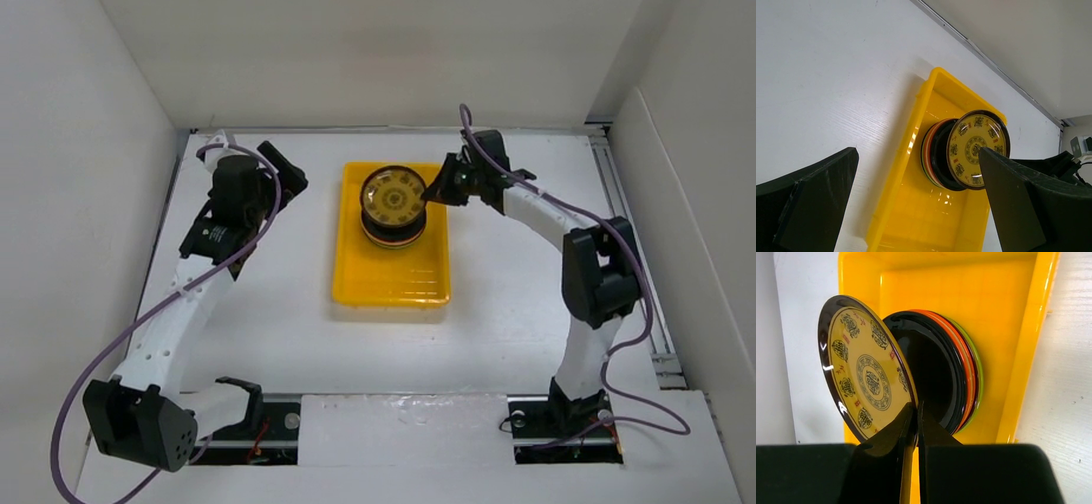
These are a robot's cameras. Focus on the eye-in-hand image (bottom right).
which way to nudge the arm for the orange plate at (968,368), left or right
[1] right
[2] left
1
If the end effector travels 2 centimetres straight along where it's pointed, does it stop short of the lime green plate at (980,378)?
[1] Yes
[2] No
1
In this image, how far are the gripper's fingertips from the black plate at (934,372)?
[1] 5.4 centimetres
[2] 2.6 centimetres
1
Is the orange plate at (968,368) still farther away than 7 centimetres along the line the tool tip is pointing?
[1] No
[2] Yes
1
